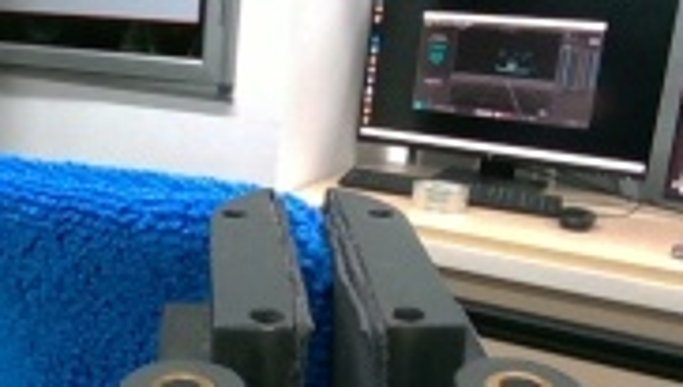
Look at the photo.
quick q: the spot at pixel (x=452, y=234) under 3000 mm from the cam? yep
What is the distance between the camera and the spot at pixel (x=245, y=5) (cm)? It's roughly 147.0 cm from the lens.
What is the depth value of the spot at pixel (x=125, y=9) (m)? That's 1.547 m.
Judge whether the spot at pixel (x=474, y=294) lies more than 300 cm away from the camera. nope
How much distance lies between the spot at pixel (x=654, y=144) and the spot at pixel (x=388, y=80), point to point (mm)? Best guess: 555 mm.
